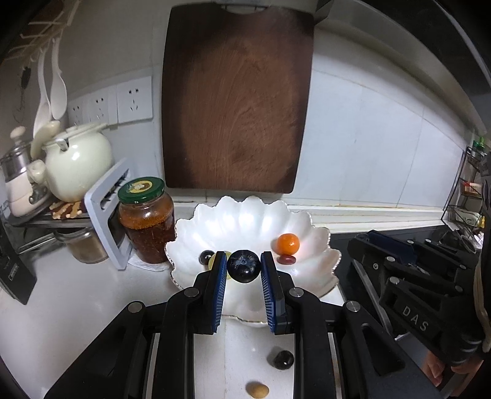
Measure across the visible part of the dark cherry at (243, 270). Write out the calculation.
Actual size ≈ 2.2 cm
Edges: (243, 249), (243, 283)
Size in the image = 283 - 249 = 34 px
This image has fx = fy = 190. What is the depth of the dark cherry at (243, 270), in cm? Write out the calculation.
Depth = focal length * actual size / size in the image = 190 * 2.2 / 34 = 12.3 cm
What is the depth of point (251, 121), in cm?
31.1
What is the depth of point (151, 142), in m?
0.34
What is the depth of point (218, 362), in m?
0.19
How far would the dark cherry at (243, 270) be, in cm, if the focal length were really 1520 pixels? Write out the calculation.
Depth = focal length * actual size / size in the image = 1520 * 2.2 / 34 = 98.4 cm
